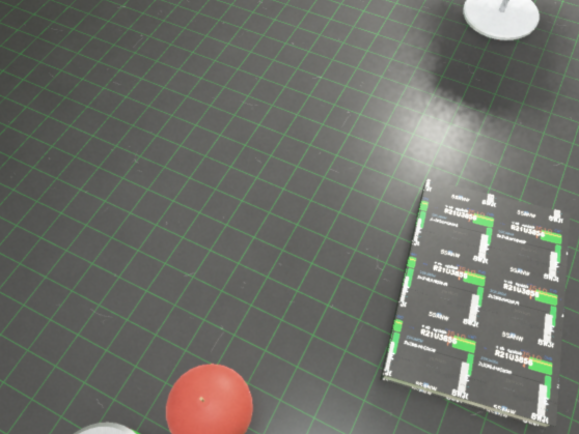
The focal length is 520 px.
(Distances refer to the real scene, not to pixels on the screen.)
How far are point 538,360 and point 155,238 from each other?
15.68 inches

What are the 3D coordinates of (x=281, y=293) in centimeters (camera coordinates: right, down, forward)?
(-0.8, 7.8, 52.7)

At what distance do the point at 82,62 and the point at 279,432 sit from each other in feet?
1.748

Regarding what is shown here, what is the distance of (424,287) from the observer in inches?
19.92

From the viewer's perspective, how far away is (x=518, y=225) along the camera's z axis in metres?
0.538

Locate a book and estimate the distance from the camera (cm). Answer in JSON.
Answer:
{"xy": [483, 304], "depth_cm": 49.7}

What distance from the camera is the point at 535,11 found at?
715 millimetres

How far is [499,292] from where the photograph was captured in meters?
0.502

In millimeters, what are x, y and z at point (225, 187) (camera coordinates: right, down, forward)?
(-73, -33, 592)

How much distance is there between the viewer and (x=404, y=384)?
479 mm

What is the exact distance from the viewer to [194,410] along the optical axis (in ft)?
1.338

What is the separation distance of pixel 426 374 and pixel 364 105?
1.109ft

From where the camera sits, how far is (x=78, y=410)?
473mm

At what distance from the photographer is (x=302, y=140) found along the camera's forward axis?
0.623 m
